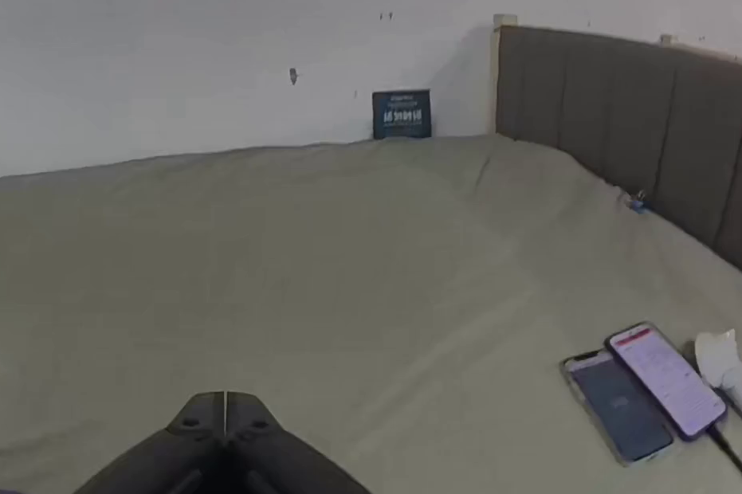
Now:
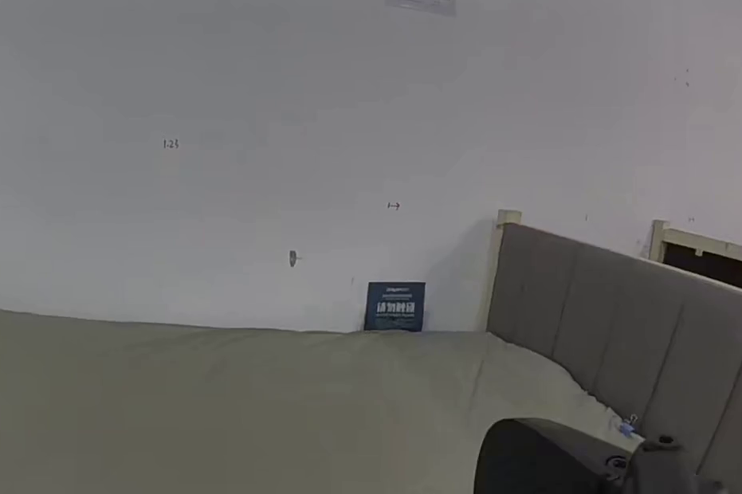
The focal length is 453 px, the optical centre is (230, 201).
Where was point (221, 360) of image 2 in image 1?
[232, 173]
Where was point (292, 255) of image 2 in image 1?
[292, 72]
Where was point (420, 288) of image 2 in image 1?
[424, 95]
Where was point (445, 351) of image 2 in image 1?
[452, 150]
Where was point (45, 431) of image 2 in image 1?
[68, 248]
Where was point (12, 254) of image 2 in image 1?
[26, 122]
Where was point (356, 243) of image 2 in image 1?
[353, 56]
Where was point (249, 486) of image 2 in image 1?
[258, 261]
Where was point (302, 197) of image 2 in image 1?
[293, 17]
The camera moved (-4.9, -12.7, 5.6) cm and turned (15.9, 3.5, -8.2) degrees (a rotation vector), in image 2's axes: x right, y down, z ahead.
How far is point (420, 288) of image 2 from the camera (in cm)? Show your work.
In image 1: (424, 95)
Lens distortion: too large to triangulate
Estimated depth ≈ 120.2 cm
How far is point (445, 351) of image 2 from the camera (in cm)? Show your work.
In image 1: (452, 150)
Lens distortion: too large to triangulate
Estimated depth ≈ 98.0 cm
